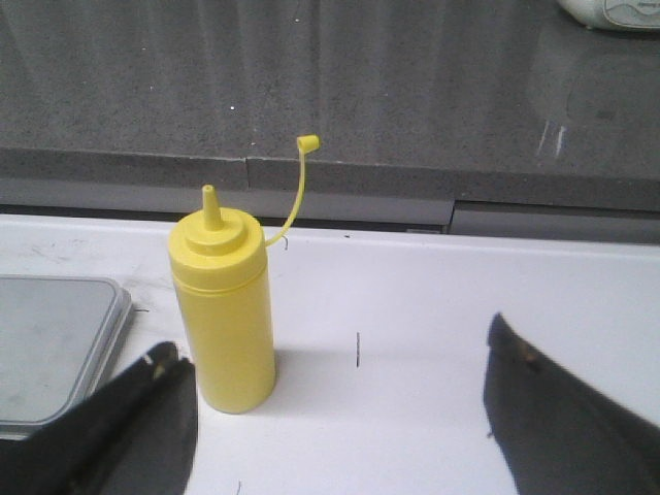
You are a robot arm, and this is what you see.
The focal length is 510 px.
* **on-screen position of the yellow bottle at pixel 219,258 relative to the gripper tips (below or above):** above
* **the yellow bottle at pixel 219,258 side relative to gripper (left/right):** left
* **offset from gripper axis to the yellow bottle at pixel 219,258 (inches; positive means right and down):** [-2.7, 1.9]
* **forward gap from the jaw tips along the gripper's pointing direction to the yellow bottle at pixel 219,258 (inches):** 7.1
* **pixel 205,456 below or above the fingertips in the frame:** below
